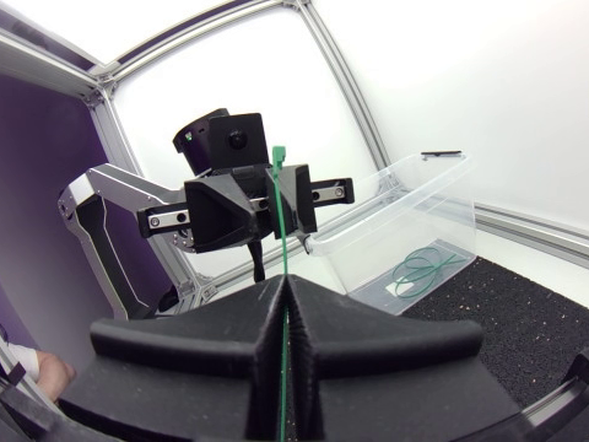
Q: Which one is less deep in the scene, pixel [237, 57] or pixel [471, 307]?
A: pixel [471, 307]
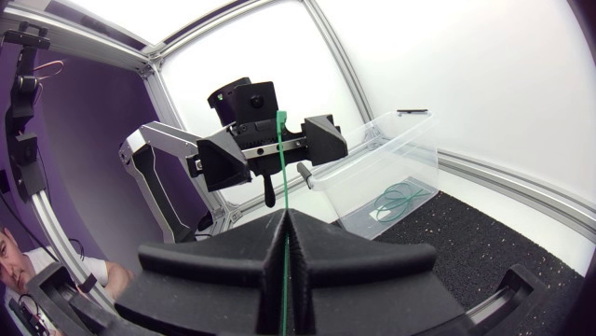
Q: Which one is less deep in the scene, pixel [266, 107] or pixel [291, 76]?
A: pixel [266, 107]
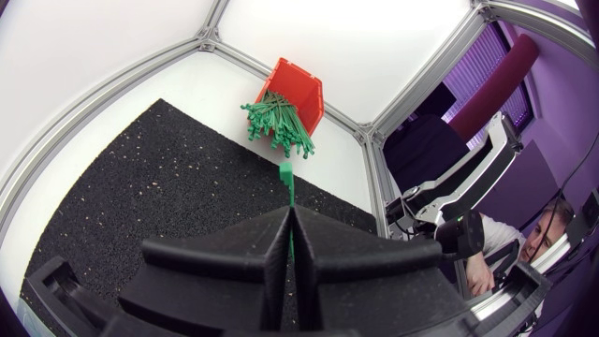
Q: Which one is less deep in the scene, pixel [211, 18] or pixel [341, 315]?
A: pixel [341, 315]
